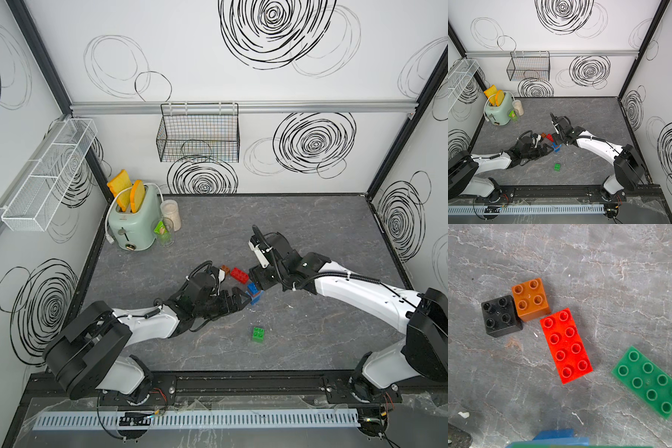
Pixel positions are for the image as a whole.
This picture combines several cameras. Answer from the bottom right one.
### i wonder if the red oblong brick at [566, 345] is wider than 70 millimetres
No

### Sanity check: how long is the red oblong brick at [566, 345] really? I need it in millimetres.
In the real world, the longest dimension of the red oblong brick at [566, 345] is about 63 millimetres.

